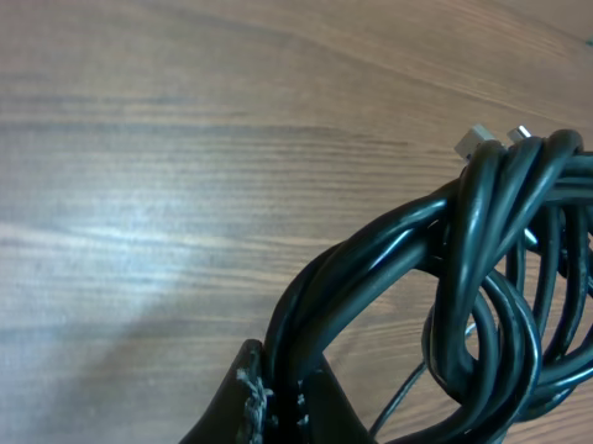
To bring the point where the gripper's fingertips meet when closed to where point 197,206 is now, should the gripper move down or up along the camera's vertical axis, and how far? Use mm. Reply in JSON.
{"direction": "up", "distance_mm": 47}

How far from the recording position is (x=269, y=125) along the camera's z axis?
391mm

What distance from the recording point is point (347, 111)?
1.436ft

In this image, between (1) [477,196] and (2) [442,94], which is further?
(2) [442,94]

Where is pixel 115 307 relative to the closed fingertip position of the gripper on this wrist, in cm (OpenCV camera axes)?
(-13.4, 3.1, 20.5)

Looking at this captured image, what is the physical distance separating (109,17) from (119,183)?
0.484 ft

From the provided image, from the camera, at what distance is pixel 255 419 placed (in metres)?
0.068

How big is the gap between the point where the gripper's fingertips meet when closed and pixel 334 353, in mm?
296

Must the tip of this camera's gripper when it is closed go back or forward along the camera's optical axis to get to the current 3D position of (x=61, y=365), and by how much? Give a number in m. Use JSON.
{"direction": "forward", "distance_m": 0.182}

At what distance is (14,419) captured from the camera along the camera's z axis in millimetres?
260

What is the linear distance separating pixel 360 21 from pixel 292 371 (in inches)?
19.03

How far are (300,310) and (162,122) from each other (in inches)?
12.00

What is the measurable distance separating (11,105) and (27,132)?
0.076ft

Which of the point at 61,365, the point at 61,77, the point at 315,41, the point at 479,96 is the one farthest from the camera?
the point at 479,96

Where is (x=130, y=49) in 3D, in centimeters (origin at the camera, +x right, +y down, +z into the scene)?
(-14.4, -14.9, 34.3)

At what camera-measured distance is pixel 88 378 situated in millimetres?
283

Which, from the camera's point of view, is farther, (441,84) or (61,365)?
(441,84)

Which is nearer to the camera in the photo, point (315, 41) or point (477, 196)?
point (477, 196)

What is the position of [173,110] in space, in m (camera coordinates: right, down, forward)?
(-0.108, -0.098, 0.350)

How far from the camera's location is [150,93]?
343 mm

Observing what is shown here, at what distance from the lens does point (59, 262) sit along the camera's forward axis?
0.290m

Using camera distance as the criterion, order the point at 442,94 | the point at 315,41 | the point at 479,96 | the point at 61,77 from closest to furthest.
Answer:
the point at 61,77
the point at 315,41
the point at 442,94
the point at 479,96

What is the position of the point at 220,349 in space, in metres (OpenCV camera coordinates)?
(-0.063, 0.105, 0.329)

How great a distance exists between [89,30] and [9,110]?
0.312 feet

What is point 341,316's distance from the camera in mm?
78

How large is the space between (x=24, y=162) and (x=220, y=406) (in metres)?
0.304

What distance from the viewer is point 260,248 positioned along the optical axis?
0.361 meters
